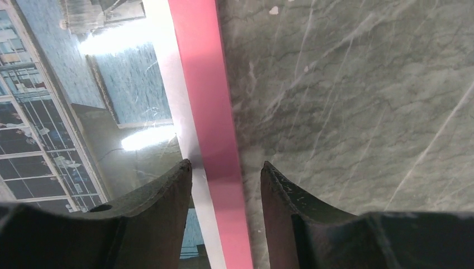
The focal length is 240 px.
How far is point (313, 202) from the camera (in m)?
0.085
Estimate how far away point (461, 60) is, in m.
0.134
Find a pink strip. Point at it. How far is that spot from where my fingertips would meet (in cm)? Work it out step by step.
Where the fingertips would meet: at (226, 164), depth ≈ 14.9 cm
Pink strip: at (193, 12), depth ≈ 10.7 cm
Forward = object depth − fingertip depth = 10.7 − 14.9 = -4.2 cm
Right of the fingertips ≈ -1.3 cm
Down from the fingertips ≈ -7.2 cm
Total distance = √(forward² + right² + down²) = √((-4.2)² + (-1.3)² + (-7.2)²) = 8.4 cm
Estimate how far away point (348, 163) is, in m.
0.165
